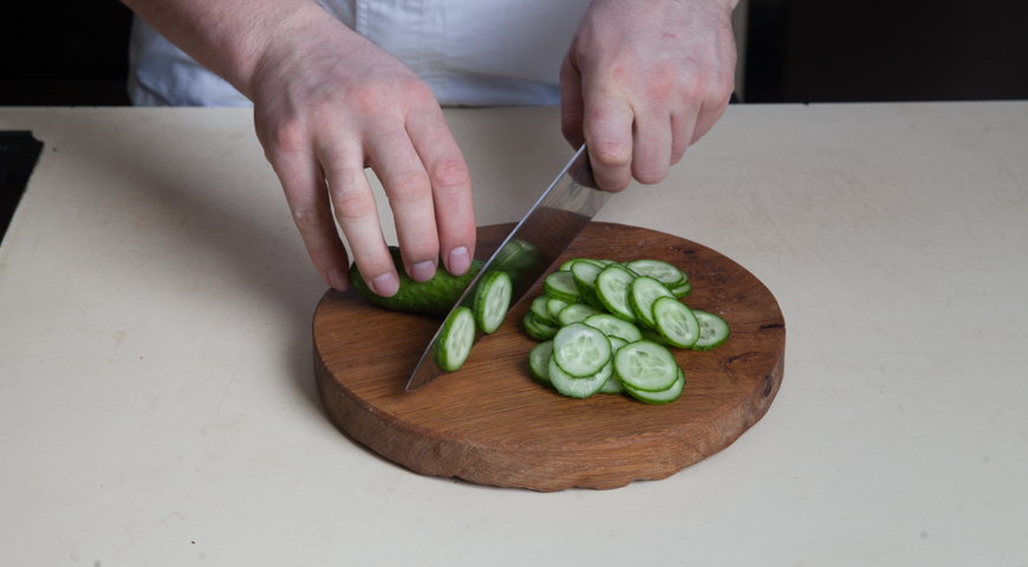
In the real scene, the wooden cutting board located at (533, 415) and the cucumber slice located at (455, 339) are separated by 2.5 inches, point to point.
The distance from the camera to the cucumber slice located at (455, 339) is 29.5 inches.
In the real scene, the cucumber located at (416, 291) and the knife located at (532, 238) are separated by 3.2 inches, point to point.
The object referred to as the cucumber slice located at (455, 339) is roughly 1.5 inches long.
Tip to tip, the wooden cutting board located at (533, 415) measures about 10.6 inches.
From the lens, the knife is about 32.5 inches away.
